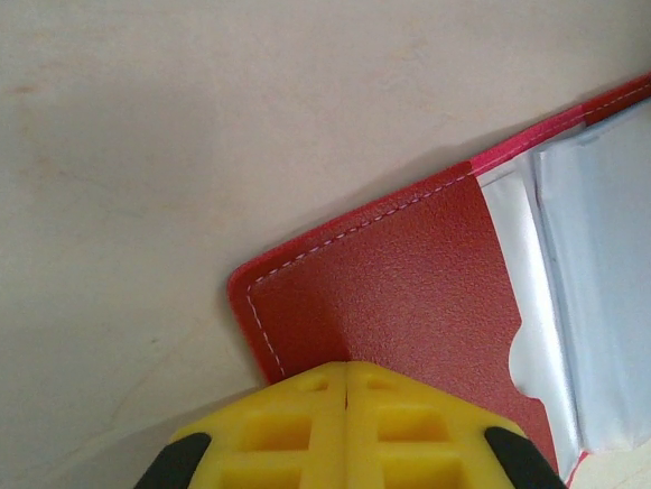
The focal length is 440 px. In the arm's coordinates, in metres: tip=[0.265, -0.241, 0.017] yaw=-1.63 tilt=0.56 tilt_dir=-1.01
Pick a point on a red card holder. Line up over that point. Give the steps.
Red card holder: at (398, 286)
Going straight down, the gripper lands at: (342, 378)
Offset right in the image ≈ 0.011 m
Offset up in the image ≈ 0.021 m
Image right, in the arm's axes = (cos(yaw), sin(yaw)) = (cos(-1.63), sin(-1.63)) = (-0.059, -0.998)
Image up, in the arm's axes = (-sin(yaw), cos(yaw)) = (0.998, -0.059)
Move = offset right × image right + offset up × image up = 0.011 × (-0.059, -0.998) + 0.021 × (0.998, -0.059) = (0.020, -0.012) m
New position = tip + move = (0.265, -0.241) + (0.020, -0.012) = (0.285, -0.253) m
Distance to move = √(0.020² + (-0.012)²) = 0.023 m
Lined up already (within 0.02 m)? 0.023 ≥ 0.02, so no
